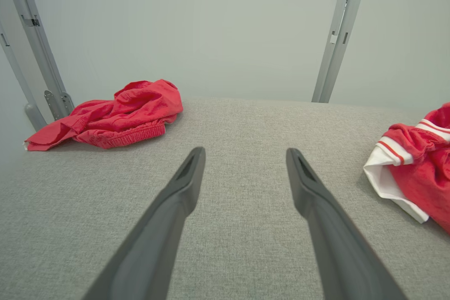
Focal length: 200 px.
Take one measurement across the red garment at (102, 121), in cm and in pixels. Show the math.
Physical span ≈ 25.6 cm
Edges: (26, 143), (180, 99)
Span in pixels = √((180 - 26)² + (143 - 99)²) = 160 px
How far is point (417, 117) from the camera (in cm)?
44.6
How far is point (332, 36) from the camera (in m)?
0.674
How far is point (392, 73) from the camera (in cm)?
73.3
